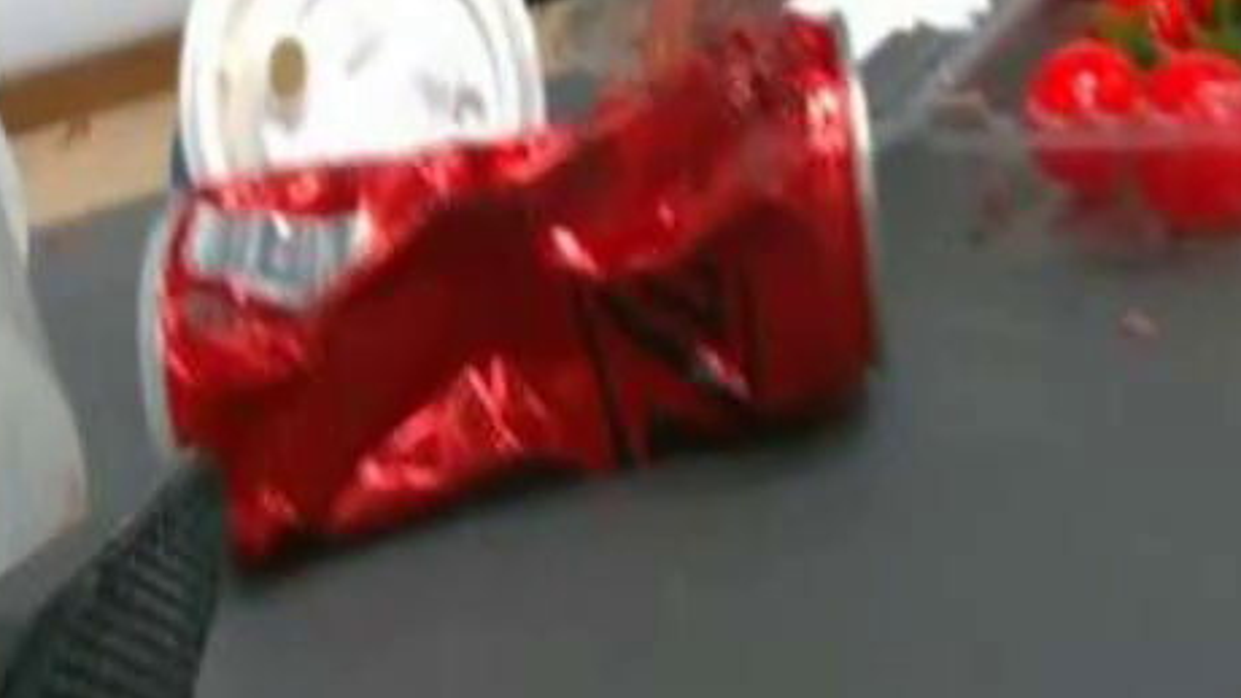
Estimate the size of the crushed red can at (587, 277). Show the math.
Physical size: about 12.6 cm
Edge pixels: (164, 399), (870, 196)
Size in pixels = sqrt((870 - 164)^2 + (399 - 196)^2) = 735 px
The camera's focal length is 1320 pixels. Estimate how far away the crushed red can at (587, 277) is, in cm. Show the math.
Depth = focal length * physical size / size in pixels = 1320 * 12.6 / 735 = 22.6 cm
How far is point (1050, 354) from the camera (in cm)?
26.2
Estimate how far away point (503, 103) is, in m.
0.324
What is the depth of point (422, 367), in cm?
24.7
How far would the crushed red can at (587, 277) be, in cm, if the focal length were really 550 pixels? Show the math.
Depth = focal length * physical size / size in pixels = 550 * 12.6 / 735 = 9.4 cm
